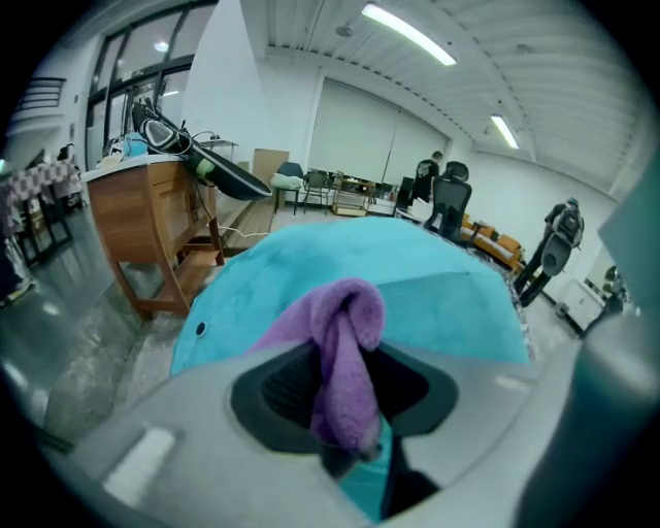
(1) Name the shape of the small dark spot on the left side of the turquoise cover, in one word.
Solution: Round
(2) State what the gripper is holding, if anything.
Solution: The gripper is holding a soft purple cloth.
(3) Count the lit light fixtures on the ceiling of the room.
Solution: There are two lit light fixtures on the ceiling.
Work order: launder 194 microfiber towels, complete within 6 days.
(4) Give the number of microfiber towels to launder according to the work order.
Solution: The work order calls for 194 microfiber towels to be laundered.
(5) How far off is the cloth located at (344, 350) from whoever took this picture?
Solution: 0.08 metres
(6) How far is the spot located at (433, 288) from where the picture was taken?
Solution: 0.18 metres
